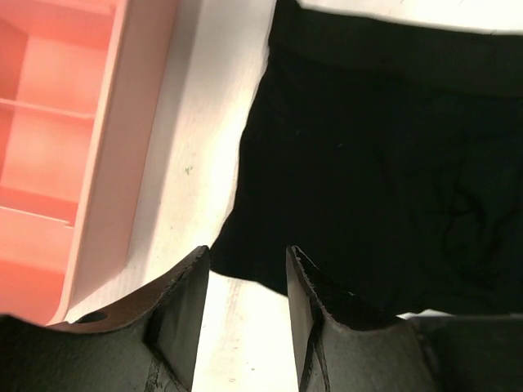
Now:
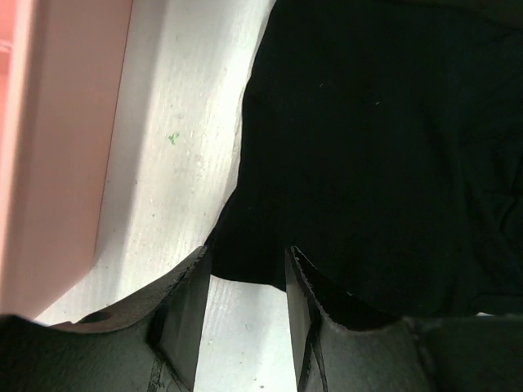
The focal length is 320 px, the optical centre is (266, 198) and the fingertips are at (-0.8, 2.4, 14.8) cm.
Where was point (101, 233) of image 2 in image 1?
[132, 241]
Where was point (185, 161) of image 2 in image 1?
[196, 187]
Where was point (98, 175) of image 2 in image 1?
[132, 197]
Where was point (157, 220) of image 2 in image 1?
[174, 231]
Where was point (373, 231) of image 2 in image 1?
[338, 243]
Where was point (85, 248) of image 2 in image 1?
[119, 252]
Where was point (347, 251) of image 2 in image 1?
[319, 257]
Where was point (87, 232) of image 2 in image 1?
[123, 239]
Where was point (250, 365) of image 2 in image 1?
[244, 350]
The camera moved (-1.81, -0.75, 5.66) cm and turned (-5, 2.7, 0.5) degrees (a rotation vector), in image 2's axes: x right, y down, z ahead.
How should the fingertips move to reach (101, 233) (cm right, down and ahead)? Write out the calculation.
Match in image 1: (132, 241)
Lens distortion: small
With the camera's turn undone = (132, 241) rotated by (5, -2.7, -0.5) degrees = (115, 215)
Shift in y = 215 - 233 = -18 px
Pixels from centre = 215 - 198 = 17 px
Depth = (focal length * move down - pixels from centre * move ahead) / shift = (320 * (-0.75) - 17 * 5.66) / (-18) = (-240 - 96.22) / (-18) = -336.22 / (-18) = 18.7 cm
Right of the camera: about -9.8 cm
Down from the camera: about 2.0 cm
From the fingertips = (right, down, depth) - fingertips = (-9.8, 2.0, 18.7) - (-0.8, 2.4, 14.8) = (-9.0, -0.4, 3.9) cm
Would the fingertips close on that exact spot? no
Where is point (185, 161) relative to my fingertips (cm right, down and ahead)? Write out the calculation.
Match in image 1: (196, 187)
Lens distortion: small
With the camera's turn undone = (196, 187) rotated by (5, -2.7, -0.5) degrees = (179, 159)
Shift in x = 179 - 185 = -6 px, too small to triangulate
Depth by eye: about 18.0 cm
Right of the camera = (x - centre x) * depth / focal length = (185 - 266) * 18.0 / 320 = -4.6 cm
Down from the camera = (y - centre y) * depth / focal length = (161 - 198) * 18.0 / 320 = -2.1 cm
From the fingertips = (right, down, depth) - fingertips = (-4.6, -2.1, 18.0) - (-0.8, 2.4, 14.8) = (-3.8, -4.5, 3.2) cm
Would the fingertips close on that exact spot? no
